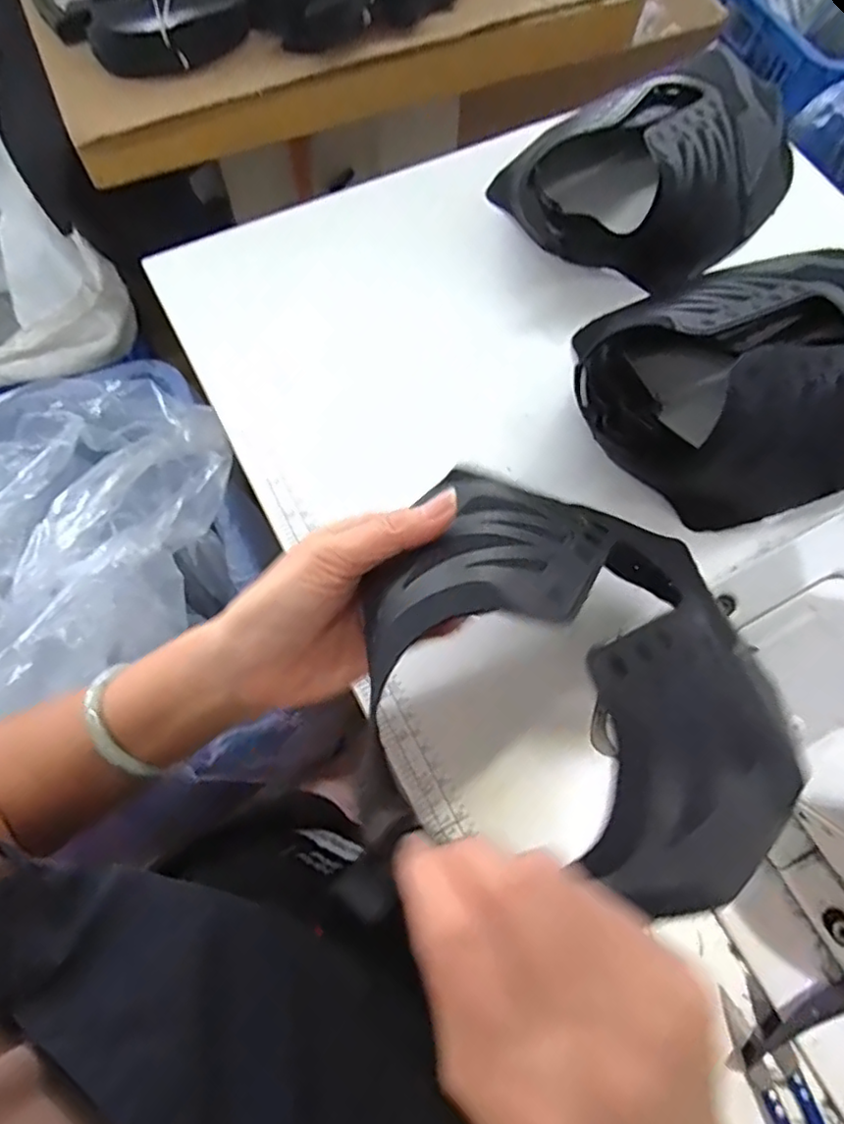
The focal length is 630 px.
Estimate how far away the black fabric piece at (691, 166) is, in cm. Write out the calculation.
Edges: (540, 247), (775, 88)
Real size ≈ 22.0 cm
Size in the image = √((775 - 540)² + (247 - 88)²) = 284 px
Distance = focal length × real size / size in the image = 630 × 22.0 / 284 = 48.8 cm
